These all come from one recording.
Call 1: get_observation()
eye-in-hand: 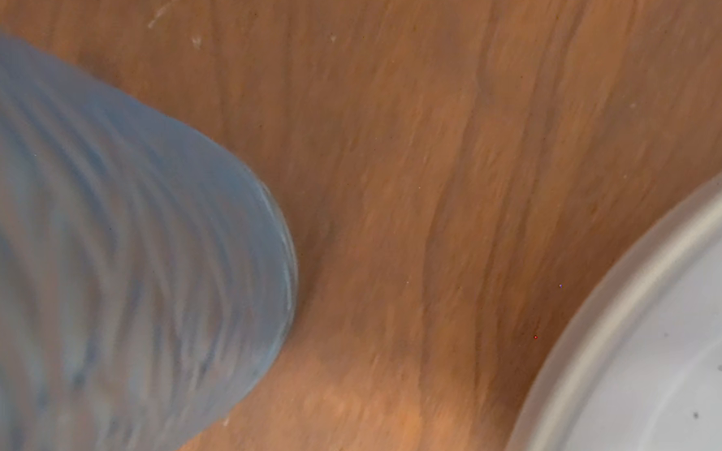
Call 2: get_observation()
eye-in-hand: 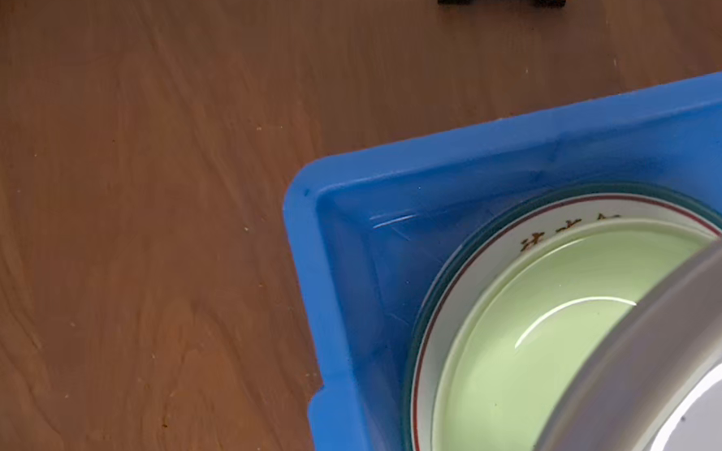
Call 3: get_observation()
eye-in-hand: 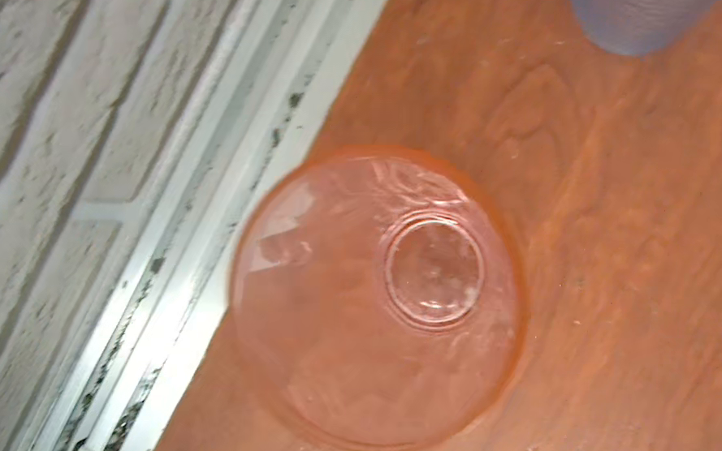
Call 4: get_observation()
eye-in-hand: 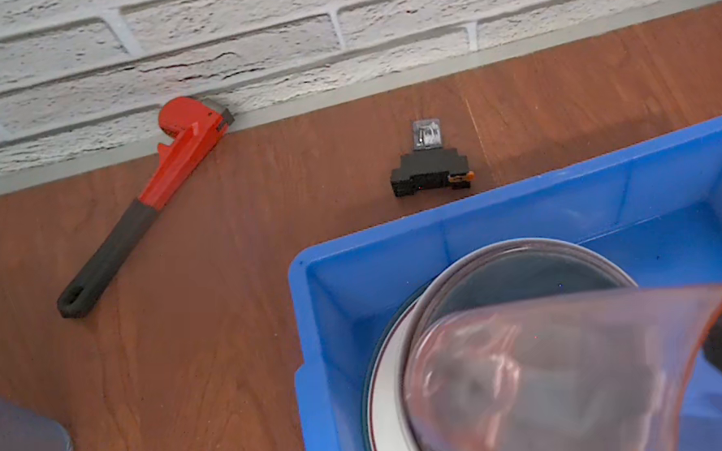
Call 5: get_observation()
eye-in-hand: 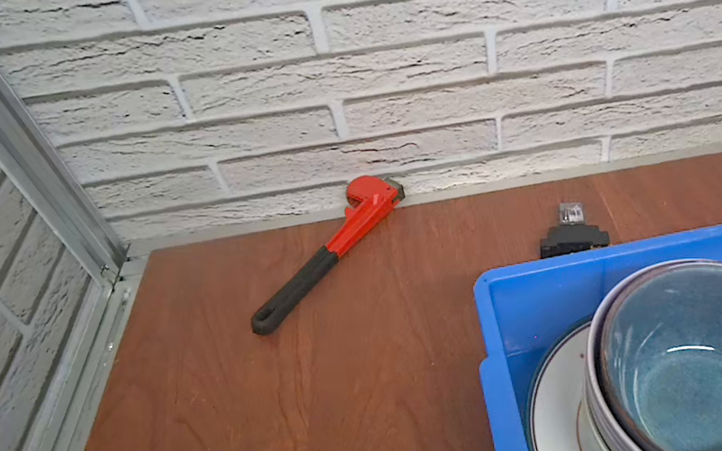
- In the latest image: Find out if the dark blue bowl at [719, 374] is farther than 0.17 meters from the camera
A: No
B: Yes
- B: Yes
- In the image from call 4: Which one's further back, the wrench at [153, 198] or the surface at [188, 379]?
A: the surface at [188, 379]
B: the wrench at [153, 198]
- B: the wrench at [153, 198]
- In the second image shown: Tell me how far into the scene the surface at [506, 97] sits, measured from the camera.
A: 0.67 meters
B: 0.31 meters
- B: 0.31 meters
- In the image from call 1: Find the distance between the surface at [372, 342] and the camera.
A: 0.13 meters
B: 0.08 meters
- A: 0.13 meters
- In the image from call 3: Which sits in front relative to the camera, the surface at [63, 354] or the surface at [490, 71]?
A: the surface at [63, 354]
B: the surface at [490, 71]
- B: the surface at [490, 71]
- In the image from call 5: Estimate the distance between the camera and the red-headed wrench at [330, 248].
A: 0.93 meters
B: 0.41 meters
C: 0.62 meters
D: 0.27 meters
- C: 0.62 meters
